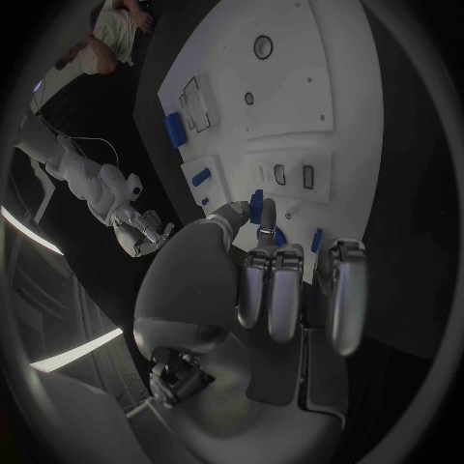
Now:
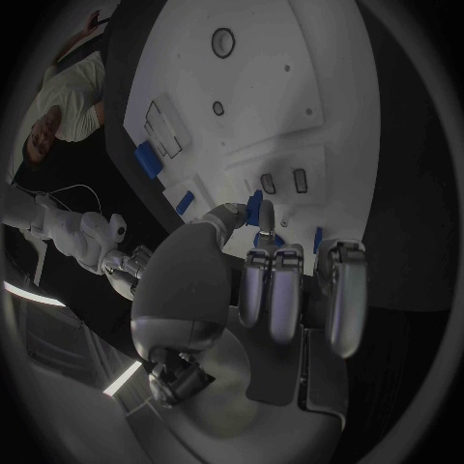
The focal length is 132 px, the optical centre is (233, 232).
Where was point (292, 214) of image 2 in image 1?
[296, 209]
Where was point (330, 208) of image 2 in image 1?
[331, 210]
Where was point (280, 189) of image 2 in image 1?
[290, 182]
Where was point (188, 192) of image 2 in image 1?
[206, 169]
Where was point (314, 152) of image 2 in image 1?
[323, 153]
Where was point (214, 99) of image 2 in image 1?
[247, 90]
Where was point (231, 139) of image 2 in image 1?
[255, 127]
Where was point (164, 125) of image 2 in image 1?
[199, 100]
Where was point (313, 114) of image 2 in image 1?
[326, 120]
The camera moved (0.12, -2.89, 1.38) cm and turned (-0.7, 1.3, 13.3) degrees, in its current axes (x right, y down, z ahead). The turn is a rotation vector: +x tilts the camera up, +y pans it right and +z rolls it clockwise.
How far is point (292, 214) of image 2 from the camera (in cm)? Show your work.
Match in image 1: (296, 209)
Lens distortion: small
Without the rotation = (296, 209) rotated by (0.7, -1.3, -13.3) degrees = (285, 194)
Disparity in y = 194 - 214 = -20 px
Pixels from centre = 194 - 232 = -38 px
Depth = (focal length × move down - pixels from centre × move ahead) / disparity = (132 × (-2.89) - (-38) × 1.38) / (-20) = (-381.48 - (-52.44)) / (-20) = -329.04 / (-20) = 16.5 cm
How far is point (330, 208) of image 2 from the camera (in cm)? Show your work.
Match in image 1: (331, 210)
Lens distortion: too large to triangulate
Depth by eye ≈ 12.4 cm
